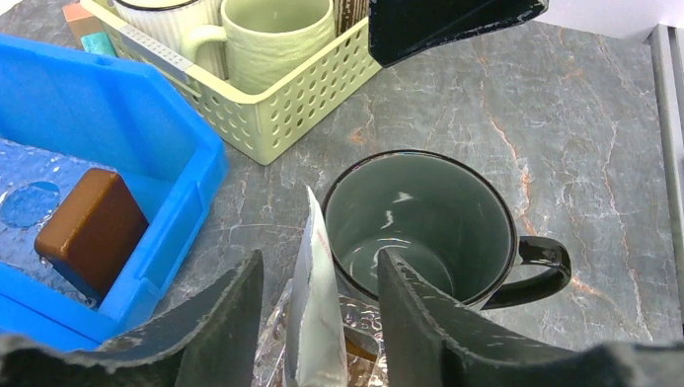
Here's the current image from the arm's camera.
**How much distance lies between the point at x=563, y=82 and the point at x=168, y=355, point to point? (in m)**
0.483

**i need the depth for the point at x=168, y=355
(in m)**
0.061

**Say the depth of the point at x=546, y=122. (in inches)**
16.2

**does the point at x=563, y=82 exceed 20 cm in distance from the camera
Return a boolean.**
true

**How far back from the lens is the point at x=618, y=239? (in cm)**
33.8

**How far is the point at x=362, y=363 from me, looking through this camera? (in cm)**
25.8

